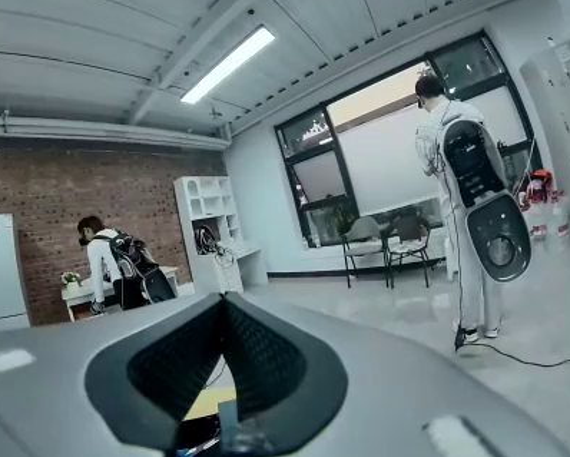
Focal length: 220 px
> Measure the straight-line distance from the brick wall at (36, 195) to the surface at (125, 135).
Just about 1.30 m.
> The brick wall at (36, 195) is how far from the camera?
That's 1.33 m.
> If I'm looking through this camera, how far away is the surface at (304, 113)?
I'd estimate 3.19 m.
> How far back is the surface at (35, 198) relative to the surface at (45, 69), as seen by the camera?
Estimated 0.48 m.
